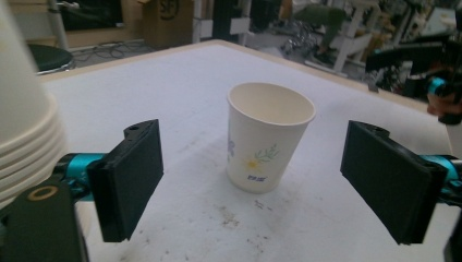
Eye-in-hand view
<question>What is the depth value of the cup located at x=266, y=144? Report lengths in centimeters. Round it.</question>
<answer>18 centimeters.</answer>
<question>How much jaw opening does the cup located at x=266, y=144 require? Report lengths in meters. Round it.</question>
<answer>0.06 meters.</answer>
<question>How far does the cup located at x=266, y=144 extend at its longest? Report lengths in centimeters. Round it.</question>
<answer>10 centimeters.</answer>
